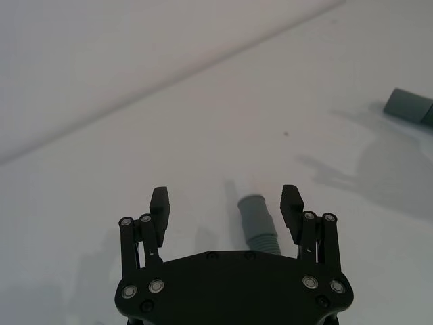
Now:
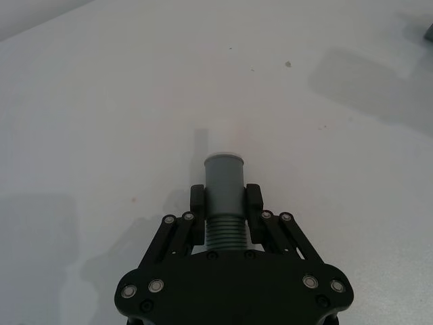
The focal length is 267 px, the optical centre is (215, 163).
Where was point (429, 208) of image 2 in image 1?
[406, 240]
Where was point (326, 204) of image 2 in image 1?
hidden
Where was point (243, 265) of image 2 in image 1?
on the gripper
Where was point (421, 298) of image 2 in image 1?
[408, 309]
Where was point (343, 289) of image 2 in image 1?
on the gripper
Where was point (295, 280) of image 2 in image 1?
on the gripper
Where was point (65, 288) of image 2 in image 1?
hidden
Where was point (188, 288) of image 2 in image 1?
on the gripper
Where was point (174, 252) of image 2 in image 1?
on the gripper
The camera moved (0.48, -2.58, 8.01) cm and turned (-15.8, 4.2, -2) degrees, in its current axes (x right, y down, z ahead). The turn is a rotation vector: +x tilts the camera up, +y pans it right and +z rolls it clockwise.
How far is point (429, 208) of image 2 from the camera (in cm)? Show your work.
In image 1: (406, 240)
Lens distortion: small
Without the rotation = (406, 240) rotated by (15.8, -4.2, 2) degrees = (370, 168)
Parallax in x = 370 − 429 = -59 px
Pixels from centre = 370 − 215 = 155 px
Depth = (focal length × move right − pixels from centre × move ahead) ÷ parallax = (267 × 0.48 − 155 × 8.01) ÷ (-59) = (128.16 − 1241.55) ÷ (-59) = -1113.39 ÷ (-59) = 18.9 cm
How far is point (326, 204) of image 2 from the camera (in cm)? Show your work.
In image 1: hidden, so can't triangulate
Depth by eye ≈ 19.0 cm
